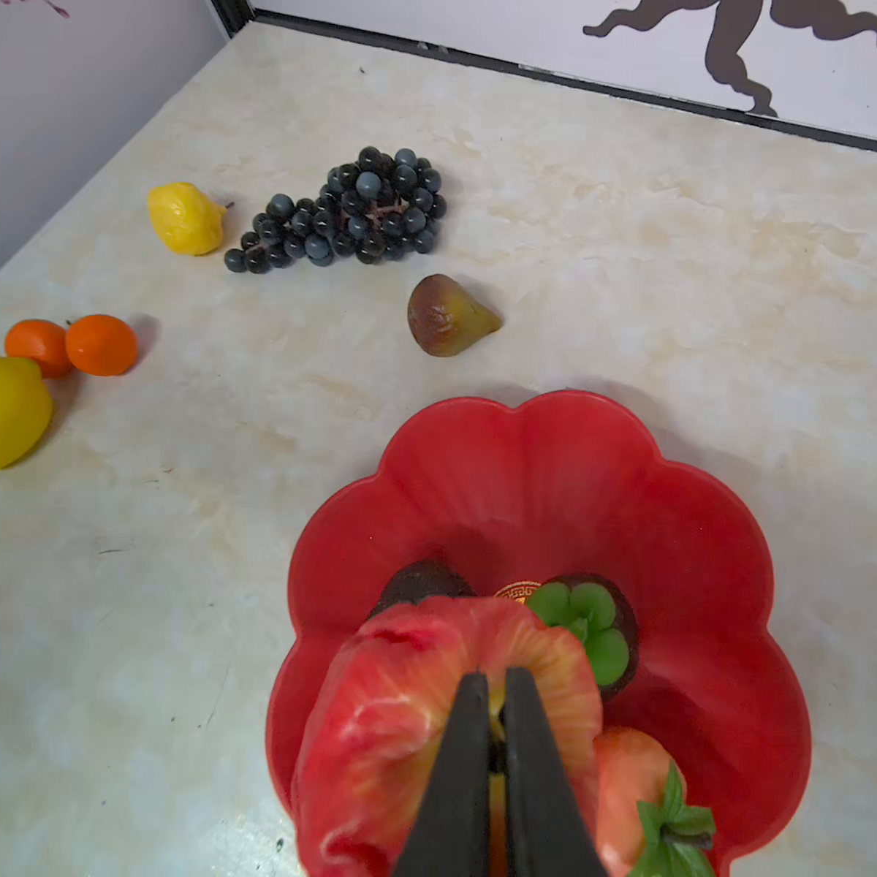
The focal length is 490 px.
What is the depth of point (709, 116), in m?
0.469
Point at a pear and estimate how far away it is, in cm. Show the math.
Position in the image: (450, 321)
Endpoints: (412, 292), (473, 343)
Size in the image = sqrt((473 - 412)**2 + (343 - 292)**2) = 80 px
Physical size ~ 5.3 cm
Distance = focal length * physical size / size in the image = 490 * 5.3 / 80 = 32.5 cm
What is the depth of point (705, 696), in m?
0.248
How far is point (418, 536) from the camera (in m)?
0.299
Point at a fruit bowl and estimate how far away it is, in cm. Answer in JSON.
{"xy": [538, 491], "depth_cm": 30.6}
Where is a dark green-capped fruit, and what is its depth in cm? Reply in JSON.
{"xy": [582, 604], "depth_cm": 23.2}
